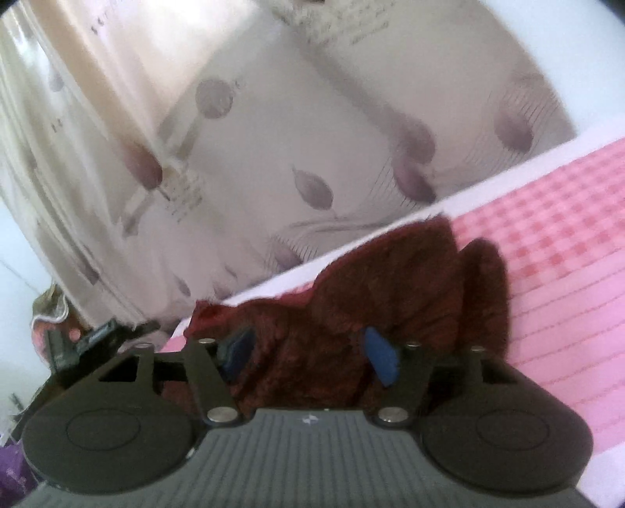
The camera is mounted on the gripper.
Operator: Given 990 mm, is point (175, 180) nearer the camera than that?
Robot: Yes.
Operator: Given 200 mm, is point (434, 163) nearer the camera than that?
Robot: No.
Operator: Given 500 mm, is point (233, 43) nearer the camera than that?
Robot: Yes.
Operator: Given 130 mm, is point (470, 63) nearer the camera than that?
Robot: No.
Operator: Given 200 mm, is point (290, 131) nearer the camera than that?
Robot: No.
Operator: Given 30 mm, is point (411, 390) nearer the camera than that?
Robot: No.
